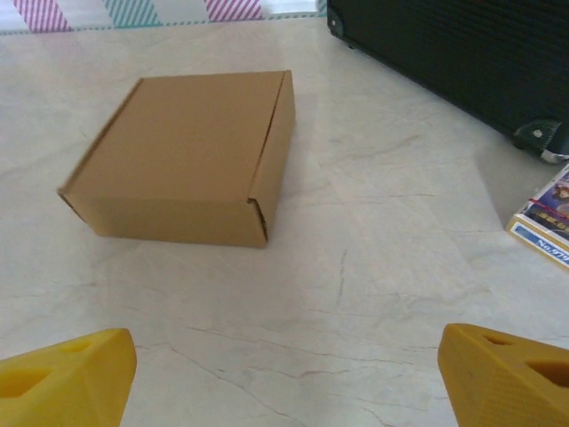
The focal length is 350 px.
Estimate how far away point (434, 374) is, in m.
0.196
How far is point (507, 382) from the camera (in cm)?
6.7
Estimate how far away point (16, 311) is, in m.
0.259
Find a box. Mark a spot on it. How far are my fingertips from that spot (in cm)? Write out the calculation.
Where the fingertips would meet: at (285, 346), depth ≈ 9.3 cm
Box: at (187, 155), depth ≈ 26.0 cm
Ahead = object depth - fingertip depth = 26.0 - 9.3 = 16.7 cm
Right of the fingertips ≈ -7.1 cm
Down from the fingertips ≈ -7.9 cm
Distance = sqrt(ahead^2 + right^2 + down^2) = sqrt(16.7^2 + (-7.1)^2 + (-7.9)^2) = 19.8 cm
